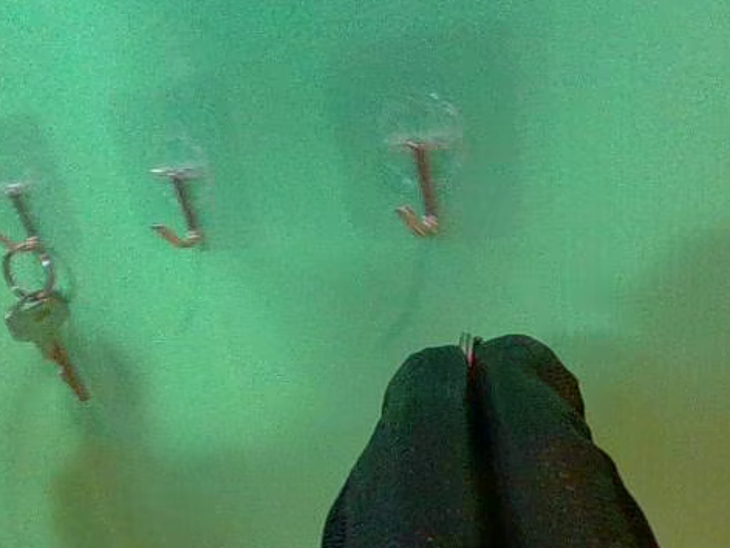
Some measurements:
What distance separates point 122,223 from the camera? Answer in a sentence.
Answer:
Its depth is about 229 millimetres.
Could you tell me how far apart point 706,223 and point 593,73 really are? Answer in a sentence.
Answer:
It's about 43 millimetres.
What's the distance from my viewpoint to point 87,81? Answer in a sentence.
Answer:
That's 210 millimetres.
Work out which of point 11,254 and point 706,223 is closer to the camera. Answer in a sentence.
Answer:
Point 706,223 is nearer the lens.
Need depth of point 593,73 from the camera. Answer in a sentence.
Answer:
Point 593,73 sits about 139 millimetres away.
